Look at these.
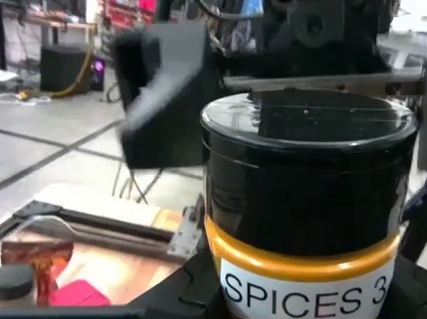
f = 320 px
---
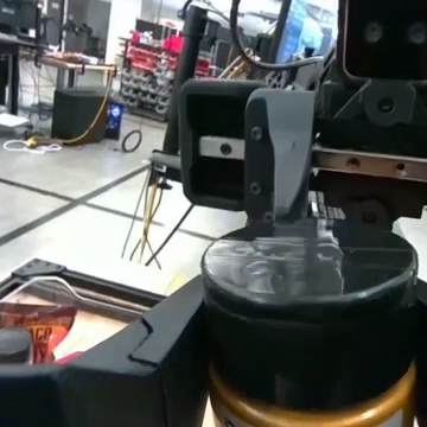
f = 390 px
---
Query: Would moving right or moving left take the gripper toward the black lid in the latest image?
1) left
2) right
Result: 1) left
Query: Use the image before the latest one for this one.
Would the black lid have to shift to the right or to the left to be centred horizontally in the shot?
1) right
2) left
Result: 1) right
